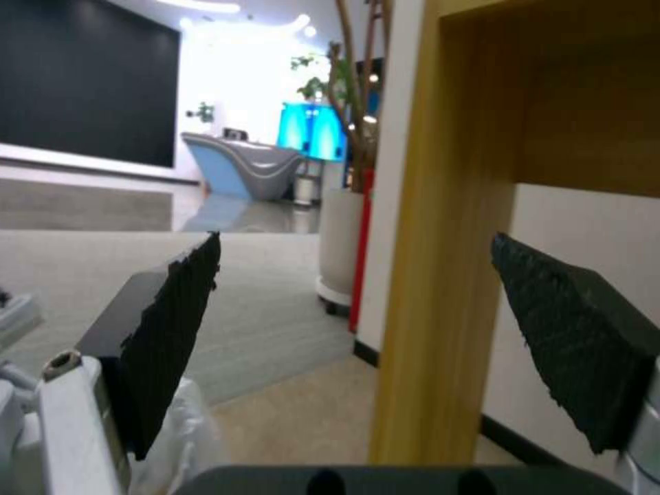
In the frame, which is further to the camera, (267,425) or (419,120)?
(267,425)

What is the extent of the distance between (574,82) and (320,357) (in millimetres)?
1046

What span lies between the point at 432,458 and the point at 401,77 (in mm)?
948

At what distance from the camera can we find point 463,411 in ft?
2.157

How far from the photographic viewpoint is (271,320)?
160.0 cm

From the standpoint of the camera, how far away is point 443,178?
1.523 feet

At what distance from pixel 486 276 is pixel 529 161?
205 mm

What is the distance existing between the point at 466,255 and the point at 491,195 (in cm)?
11.1

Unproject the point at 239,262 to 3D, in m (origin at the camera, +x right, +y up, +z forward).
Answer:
(-0.663, -0.092, 2.428)

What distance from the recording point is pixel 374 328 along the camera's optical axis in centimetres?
131.5

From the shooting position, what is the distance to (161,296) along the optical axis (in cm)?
8.5

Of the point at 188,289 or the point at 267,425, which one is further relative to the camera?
the point at 267,425

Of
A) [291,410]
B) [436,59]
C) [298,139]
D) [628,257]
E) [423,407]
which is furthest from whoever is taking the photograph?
[298,139]

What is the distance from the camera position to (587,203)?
0.822 meters

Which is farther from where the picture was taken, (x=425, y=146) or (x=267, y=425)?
(x=267, y=425)

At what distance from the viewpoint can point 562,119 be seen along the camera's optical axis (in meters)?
0.629

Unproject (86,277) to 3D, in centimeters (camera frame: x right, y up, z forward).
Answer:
(-127.9, -12.3, 173.7)

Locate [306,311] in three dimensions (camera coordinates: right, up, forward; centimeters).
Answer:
(-12.9, -26.0, 178.9)

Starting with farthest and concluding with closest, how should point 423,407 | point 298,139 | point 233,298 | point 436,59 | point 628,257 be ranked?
point 298,139, point 233,298, point 628,257, point 423,407, point 436,59

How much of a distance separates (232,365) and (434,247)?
3.001 ft

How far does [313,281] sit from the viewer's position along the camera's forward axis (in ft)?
7.492

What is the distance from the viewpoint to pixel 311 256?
299.3 cm

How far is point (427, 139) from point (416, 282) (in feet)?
0.462
